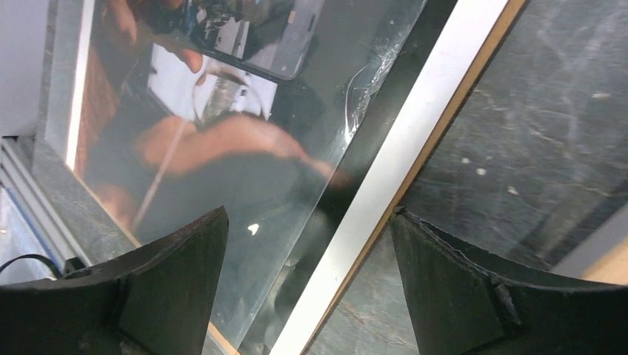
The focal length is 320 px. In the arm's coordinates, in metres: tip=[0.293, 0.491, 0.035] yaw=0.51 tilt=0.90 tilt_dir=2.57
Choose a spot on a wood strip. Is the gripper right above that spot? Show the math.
Wood strip: pixel (483, 59)
Spot straight below the gripper: (330, 206)
Error right in the picture ~ 0.068 m
Error up in the picture ~ 0.066 m
Picture right, in the arm's axes = (cos(yaw), sin(yaw)) = (cos(0.51), sin(0.51)) = (0.873, 0.488)
Picture up, in the arm's axes = (-sin(yaw), cos(yaw)) = (-0.488, 0.873)
Move = error right * picture right + error up * picture up = 0.068 * (0.873, 0.488) + 0.066 * (-0.488, 0.873) = (0.027, 0.091) m
New position = tip + move = (0.293, 0.491) + (0.027, 0.091) = (0.320, 0.582) m
Length of the move = sqrt(0.027**2 + 0.091**2) = 0.095 m
Lined up (within 0.02 m)? 0.095 >= 0.02, so no
